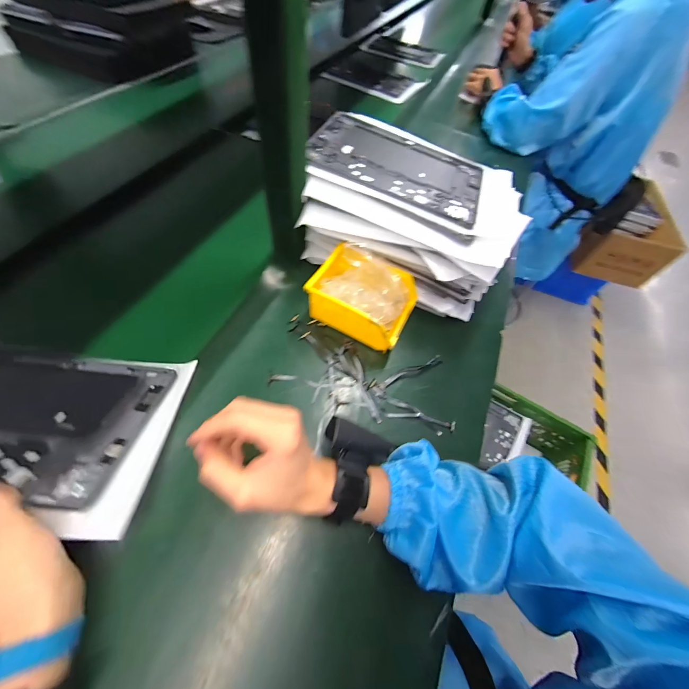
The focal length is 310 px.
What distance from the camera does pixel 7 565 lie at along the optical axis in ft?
0.743

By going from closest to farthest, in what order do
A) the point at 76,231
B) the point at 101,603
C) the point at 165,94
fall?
the point at 101,603, the point at 76,231, the point at 165,94

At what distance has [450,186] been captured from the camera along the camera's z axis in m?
0.444

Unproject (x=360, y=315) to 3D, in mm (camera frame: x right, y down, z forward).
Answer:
(20, -38, 400)

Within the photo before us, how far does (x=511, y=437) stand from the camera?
921 mm

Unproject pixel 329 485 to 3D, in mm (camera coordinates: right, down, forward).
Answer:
(-14, 135, 292)

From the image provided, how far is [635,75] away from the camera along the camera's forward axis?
26.43 inches

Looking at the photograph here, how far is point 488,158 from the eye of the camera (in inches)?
36.46

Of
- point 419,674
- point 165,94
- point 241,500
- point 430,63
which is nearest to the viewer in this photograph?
point 241,500

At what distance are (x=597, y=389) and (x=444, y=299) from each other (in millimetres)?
1238

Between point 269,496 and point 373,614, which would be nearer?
point 269,496

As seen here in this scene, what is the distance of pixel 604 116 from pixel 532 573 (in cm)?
99.7

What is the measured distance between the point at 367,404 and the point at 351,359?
0.067 m

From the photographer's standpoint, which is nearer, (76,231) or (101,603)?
(101,603)

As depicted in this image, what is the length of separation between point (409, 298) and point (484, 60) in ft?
4.210

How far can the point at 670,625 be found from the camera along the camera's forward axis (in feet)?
0.666

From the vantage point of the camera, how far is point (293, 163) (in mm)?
361

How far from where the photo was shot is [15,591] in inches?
8.81

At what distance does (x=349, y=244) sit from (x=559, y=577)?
0.405 meters

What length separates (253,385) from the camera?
396 millimetres

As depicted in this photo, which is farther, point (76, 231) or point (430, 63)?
point (430, 63)

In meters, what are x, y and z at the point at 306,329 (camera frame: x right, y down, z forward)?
(-0.056, -0.021, 0.448)

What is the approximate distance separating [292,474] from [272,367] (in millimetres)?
178
